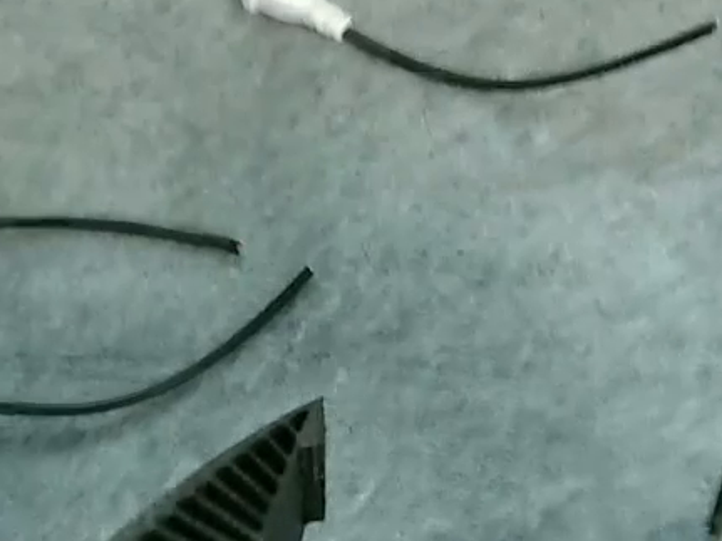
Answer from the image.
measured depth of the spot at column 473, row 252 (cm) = 23.8
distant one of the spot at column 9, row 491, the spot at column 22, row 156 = spot at column 22, row 156
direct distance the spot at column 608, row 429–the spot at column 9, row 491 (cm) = 17.9
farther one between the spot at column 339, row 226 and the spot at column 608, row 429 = spot at column 339, row 226
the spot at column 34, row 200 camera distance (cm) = 26.7
